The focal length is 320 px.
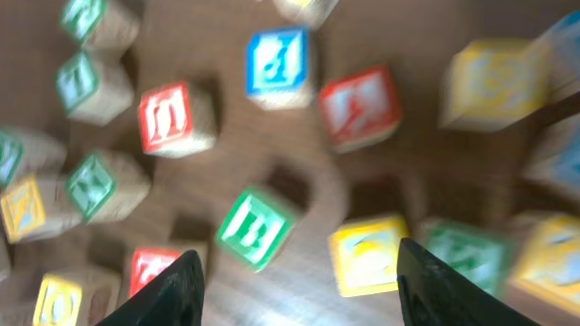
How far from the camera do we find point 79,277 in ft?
0.639

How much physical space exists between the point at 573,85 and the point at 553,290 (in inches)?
3.46

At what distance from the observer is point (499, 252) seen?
133mm

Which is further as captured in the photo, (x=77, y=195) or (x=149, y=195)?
(x=149, y=195)

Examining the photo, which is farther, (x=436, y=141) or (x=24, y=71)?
(x=24, y=71)

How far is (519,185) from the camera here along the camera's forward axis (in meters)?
0.159

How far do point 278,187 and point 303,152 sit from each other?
1.00 inches

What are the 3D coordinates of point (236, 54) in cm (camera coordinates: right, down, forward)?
(-3.4, -7.0, 20.5)

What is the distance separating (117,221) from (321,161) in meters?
0.142

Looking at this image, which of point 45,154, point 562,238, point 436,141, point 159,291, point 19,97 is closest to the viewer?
point 159,291

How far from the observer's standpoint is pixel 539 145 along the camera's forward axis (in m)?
0.155

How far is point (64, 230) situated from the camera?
0.729 ft

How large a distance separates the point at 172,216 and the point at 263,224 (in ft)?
0.254

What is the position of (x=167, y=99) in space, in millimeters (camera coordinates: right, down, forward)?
(-68, -35, 180)

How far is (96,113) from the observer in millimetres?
210

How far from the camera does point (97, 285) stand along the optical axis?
7.65 inches

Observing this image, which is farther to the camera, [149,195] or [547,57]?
[149,195]

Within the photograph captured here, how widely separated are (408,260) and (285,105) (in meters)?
0.122

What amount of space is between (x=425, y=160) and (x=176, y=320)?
5.57 inches

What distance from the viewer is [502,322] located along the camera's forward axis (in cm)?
5.6

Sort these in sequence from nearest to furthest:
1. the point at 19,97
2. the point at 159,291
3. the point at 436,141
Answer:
the point at 159,291, the point at 436,141, the point at 19,97

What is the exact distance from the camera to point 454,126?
0.169 meters

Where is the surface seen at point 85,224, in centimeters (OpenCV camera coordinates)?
(-14.1, 4.2, 22.2)
